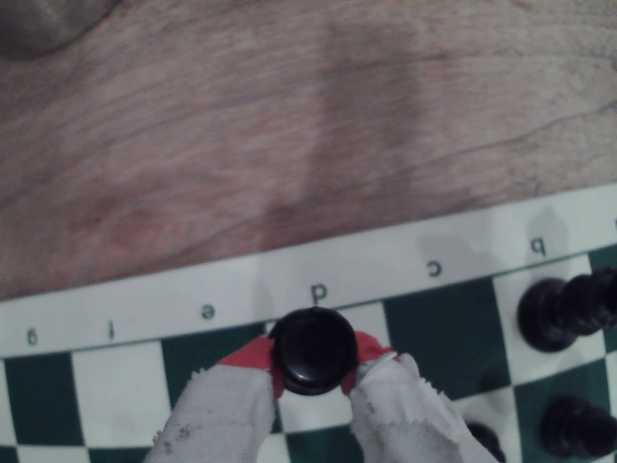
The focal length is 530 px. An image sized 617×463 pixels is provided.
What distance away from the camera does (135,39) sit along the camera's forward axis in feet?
0.68

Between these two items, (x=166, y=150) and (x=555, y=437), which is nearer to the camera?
(x=555, y=437)

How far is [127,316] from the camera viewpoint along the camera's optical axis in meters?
0.17

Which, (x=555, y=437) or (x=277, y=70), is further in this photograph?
(x=277, y=70)

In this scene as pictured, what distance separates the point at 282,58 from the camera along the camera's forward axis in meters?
0.19

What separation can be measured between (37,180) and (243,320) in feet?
0.36

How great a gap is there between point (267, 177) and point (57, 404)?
116mm

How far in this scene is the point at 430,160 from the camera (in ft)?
0.58

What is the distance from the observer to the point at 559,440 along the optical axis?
13.7 centimetres

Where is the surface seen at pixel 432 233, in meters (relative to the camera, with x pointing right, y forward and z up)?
(0.040, 0.168, -0.001)

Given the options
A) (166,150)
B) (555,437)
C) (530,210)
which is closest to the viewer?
(555,437)

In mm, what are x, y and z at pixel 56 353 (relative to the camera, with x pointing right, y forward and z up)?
(-94, 174, -45)

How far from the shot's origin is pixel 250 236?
177mm

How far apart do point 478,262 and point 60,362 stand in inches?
6.01

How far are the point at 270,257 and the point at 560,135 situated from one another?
115mm

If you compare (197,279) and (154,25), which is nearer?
(197,279)

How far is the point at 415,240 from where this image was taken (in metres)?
0.17

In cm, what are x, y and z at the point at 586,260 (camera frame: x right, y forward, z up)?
(9.6, 15.8, -1.0)

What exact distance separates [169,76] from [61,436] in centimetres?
14.8

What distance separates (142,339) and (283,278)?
53mm

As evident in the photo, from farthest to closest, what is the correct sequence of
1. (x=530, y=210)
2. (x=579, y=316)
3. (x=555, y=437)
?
(x=530, y=210) > (x=555, y=437) > (x=579, y=316)

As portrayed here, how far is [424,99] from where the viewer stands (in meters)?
0.18

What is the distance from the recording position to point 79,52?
211mm
